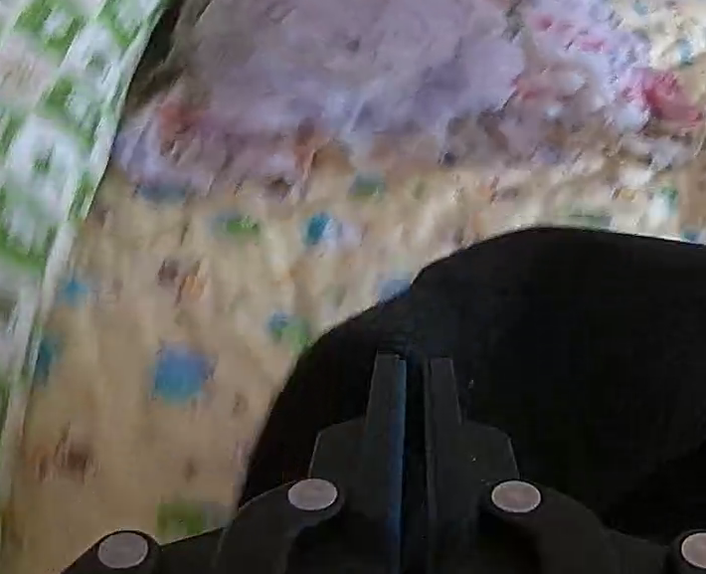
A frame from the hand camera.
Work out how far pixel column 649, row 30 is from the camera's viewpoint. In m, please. I'd estimate 0.562 metres.
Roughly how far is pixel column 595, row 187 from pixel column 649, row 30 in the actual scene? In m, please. Somewhere around 0.300 metres.
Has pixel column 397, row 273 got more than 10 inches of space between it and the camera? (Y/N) Y
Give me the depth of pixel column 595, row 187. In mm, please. Somewhere near 402 millimetres.
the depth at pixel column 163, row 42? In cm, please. It's roughly 42.4 centimetres from the lens.
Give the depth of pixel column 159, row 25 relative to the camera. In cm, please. The depth is 42.4 centimetres.
